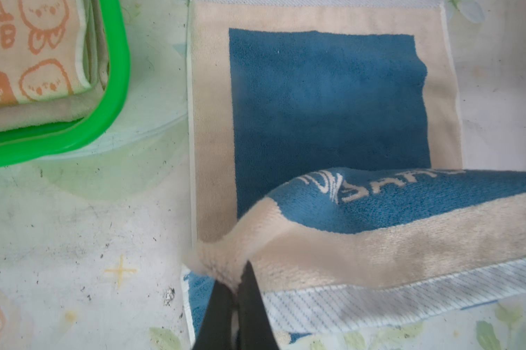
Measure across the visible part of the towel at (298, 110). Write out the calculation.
True size ~ 35.9 cm
Edges: (189, 114), (456, 105)
Size in pixels = sqrt((456 - 189)**2 + (114 - 105)**2) = 267 px
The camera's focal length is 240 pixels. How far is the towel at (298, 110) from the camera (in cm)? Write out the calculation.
Depth = focal length * true size / size in pixels = 240 * 35.9 / 267 = 32.3 cm
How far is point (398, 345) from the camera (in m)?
0.28
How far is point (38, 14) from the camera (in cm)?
23.2
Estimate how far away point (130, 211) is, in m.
0.26
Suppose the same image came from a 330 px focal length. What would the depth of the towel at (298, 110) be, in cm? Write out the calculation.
Depth = focal length * true size / size in pixels = 330 * 35.9 / 267 = 44.4 cm
